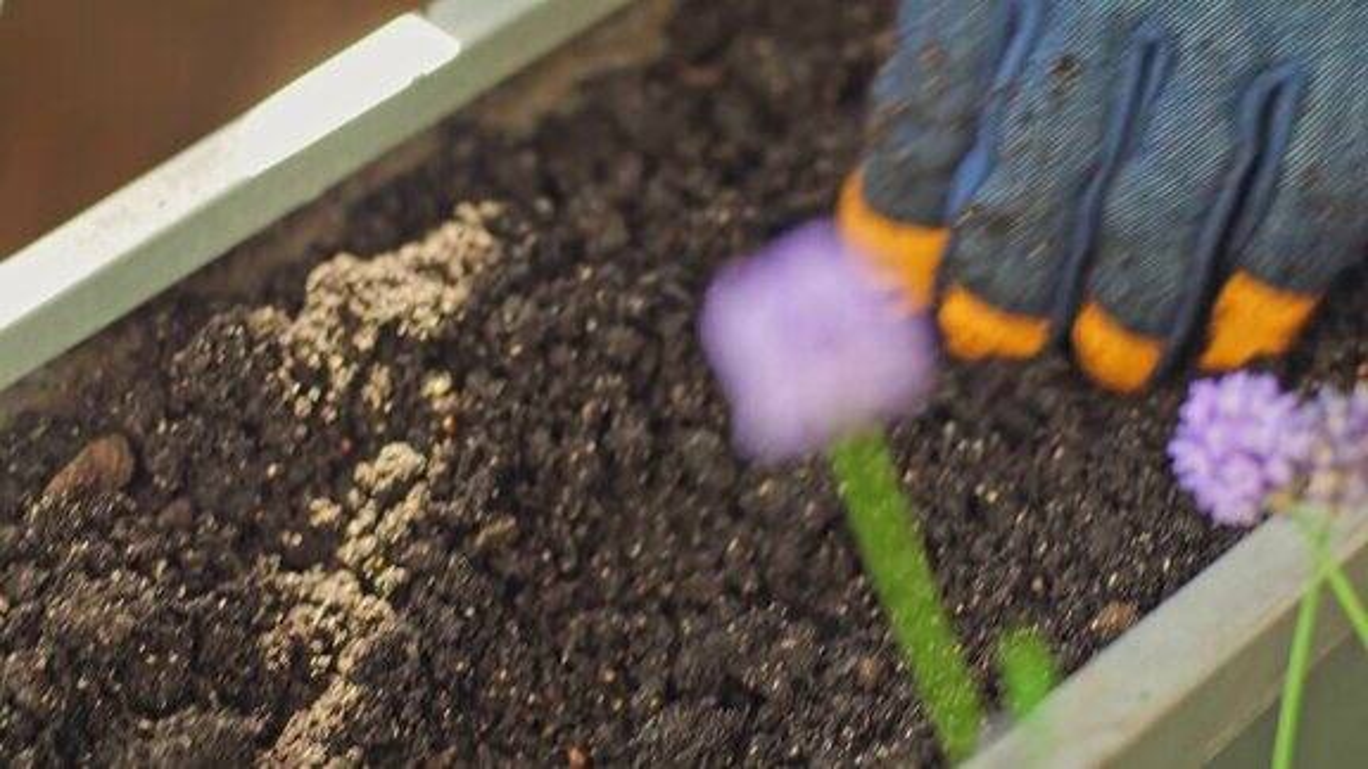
The purple flower seen at (x=811, y=345) has a depth from the camera of 43 cm.
Measured from the camera, the surface at (x=264, y=556) is 43 cm away.
Relative to the camera, the surface at (x=585, y=511) sits at a depth of 42 cm.
The z-distance from the camera to the surface at (x=806, y=392) is 43 cm.
The picture puts the surface at (x=877, y=599) at a depth of 42 cm.
distance from the purple flower seen at (x=811, y=345) to the surface at (x=585, y=511) is roughly 4 cm
